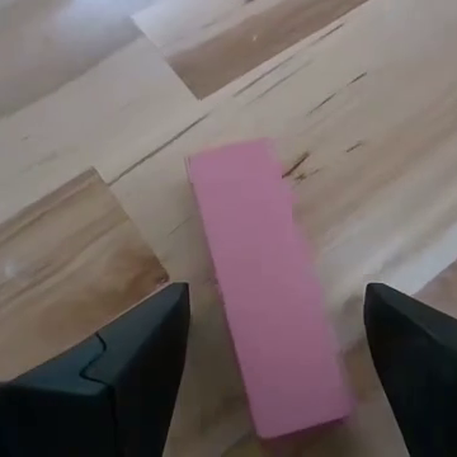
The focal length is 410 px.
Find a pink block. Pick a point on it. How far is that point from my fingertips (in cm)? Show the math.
Where the fingertips would meet: pixel (282, 304), depth ≈ 11.0 cm
Pink block: pixel (298, 394), depth ≈ 10.0 cm
Forward = object depth - fingertip depth = 10.0 - 11.0 = -1.0 cm
Right of the fingertips ≈ 0.3 cm
Down from the fingertips ≈ 2.0 cm
Straight-line distance = sqrt(forward^2 + right^2 + down^2) = sqrt((-1.0)^2 + 0.3^2 + 2.0^2) = 2.3 cm
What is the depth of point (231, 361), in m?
0.11
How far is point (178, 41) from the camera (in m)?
0.15
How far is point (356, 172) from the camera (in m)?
0.13
